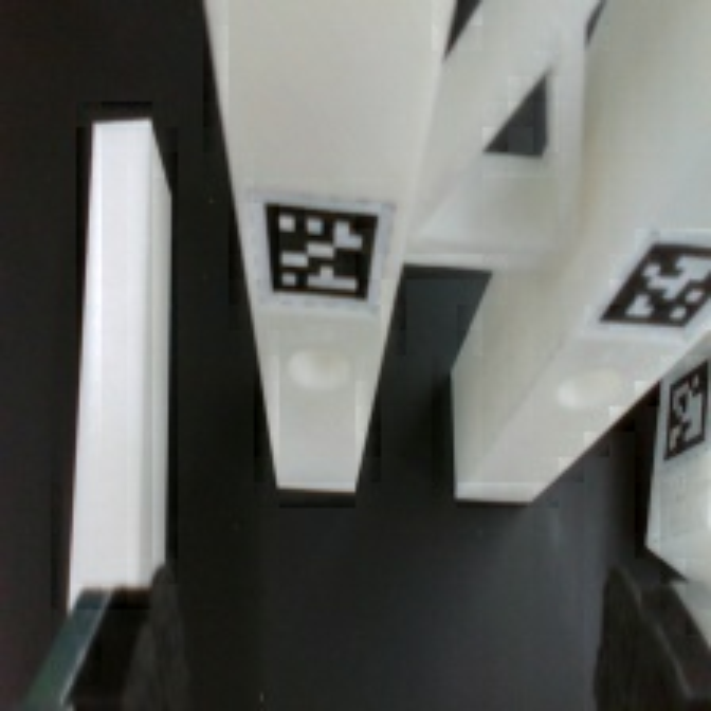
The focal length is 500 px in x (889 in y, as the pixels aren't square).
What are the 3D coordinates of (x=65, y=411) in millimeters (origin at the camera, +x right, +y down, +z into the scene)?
(-112, 13, 191)

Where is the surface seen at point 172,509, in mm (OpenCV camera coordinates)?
(-70, 33, 187)

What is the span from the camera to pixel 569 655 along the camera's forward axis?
7.41 inches

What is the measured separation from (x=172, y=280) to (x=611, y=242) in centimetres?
16.5

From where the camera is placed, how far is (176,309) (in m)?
0.20

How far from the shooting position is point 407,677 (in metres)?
0.18

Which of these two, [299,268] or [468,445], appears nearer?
[299,268]

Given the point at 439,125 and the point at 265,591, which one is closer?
the point at 439,125

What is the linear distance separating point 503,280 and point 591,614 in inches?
3.54

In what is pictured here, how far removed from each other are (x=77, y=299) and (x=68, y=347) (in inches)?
0.46

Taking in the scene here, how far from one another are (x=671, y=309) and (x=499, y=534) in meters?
0.10

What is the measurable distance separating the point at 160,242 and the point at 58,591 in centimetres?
7.9

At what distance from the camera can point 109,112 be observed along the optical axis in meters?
0.22

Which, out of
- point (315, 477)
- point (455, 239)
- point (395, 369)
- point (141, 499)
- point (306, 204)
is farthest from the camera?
point (395, 369)

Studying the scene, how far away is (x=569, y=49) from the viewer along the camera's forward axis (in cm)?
8.3

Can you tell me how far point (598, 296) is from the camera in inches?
4.21

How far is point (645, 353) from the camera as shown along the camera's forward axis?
0.12 m

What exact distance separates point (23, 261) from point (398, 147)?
18.8 cm

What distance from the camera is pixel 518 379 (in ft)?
0.47

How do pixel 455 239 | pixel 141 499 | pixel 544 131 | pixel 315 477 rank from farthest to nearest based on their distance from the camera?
pixel 544 131 → pixel 315 477 → pixel 141 499 → pixel 455 239

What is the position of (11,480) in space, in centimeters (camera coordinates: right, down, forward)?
(-12.8, 2.7, 18.4)

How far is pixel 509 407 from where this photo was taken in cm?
14.8

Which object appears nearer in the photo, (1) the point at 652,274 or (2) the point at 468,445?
(1) the point at 652,274
